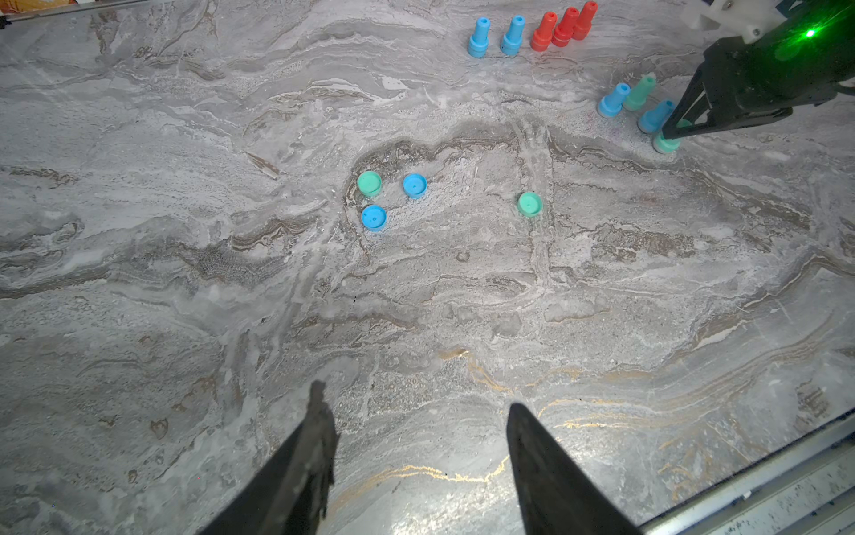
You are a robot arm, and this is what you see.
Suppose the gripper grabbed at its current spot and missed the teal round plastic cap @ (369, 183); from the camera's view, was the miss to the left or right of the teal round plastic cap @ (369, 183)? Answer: right
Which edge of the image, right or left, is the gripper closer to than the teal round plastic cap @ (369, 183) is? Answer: right
